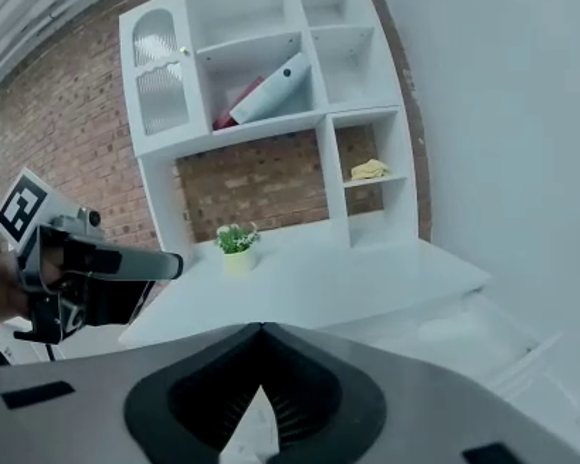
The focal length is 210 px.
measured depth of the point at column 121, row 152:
90.5 centimeters.
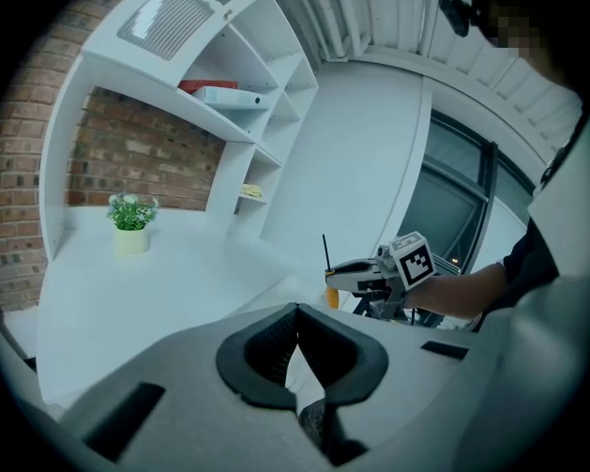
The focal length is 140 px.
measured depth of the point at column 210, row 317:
28.3 centimeters.
